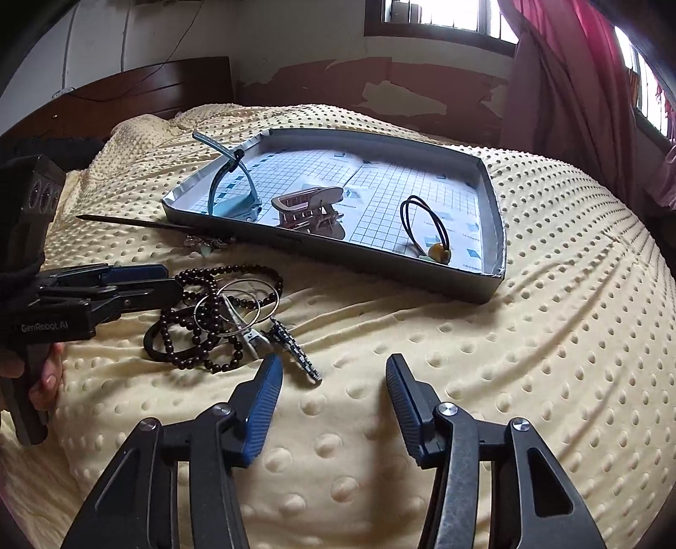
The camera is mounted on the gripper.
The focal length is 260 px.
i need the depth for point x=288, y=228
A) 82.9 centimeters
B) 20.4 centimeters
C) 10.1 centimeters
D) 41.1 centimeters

B

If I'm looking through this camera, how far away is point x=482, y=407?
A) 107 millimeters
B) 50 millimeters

A

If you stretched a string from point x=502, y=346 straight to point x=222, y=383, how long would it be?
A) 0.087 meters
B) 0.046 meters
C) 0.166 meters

C

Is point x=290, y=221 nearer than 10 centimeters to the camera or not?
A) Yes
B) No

B

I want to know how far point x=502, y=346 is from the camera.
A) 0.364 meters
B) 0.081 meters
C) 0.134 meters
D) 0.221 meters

C

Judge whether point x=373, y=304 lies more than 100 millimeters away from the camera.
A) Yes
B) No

A

